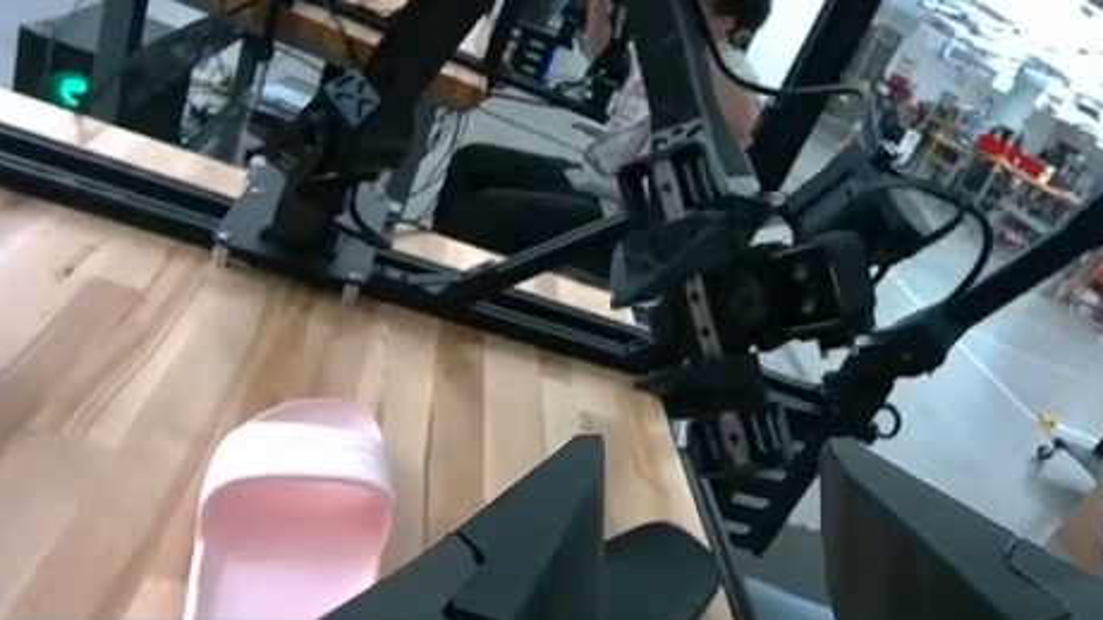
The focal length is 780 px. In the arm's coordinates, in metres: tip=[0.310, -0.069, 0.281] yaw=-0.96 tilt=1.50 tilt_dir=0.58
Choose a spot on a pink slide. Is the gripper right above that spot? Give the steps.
Pink slide: at (295, 511)
Going straight down, the gripper lands: below the image
Offset right in the image: about -0.110 m
Offset up in the image: about 0.263 m
Image right, in the arm's axes = (cos(yaw), sin(yaw)) = (cos(-0.96), sin(-0.96)) = (0.574, -0.819)
Image up, in the arm's axes = (-sin(yaw), cos(yaw)) = (0.819, 0.574)
Move = offset right * image right + offset up * image up = -0.110 * (0.574, -0.819) + 0.263 * (0.819, 0.574) = (0.152, 0.241) m
Goal = tip + move = (0.310, -0.069) + (0.152, 0.241) = (0.462, 0.172) m
Length of the move = sqrt(0.152^2 + 0.241^2) = 0.285 m
Lined up (within 0.02 m)? 0.285 >= 0.02, so no
